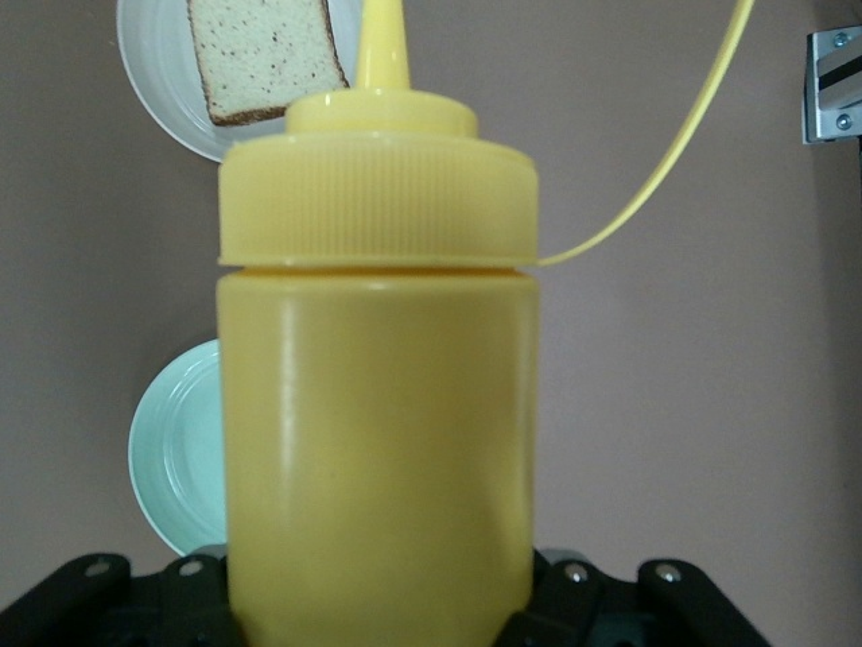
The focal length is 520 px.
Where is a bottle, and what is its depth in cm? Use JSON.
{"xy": [379, 309], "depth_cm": 7.3}
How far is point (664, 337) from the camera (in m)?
0.424
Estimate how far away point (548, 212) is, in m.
0.414
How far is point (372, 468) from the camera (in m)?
0.075
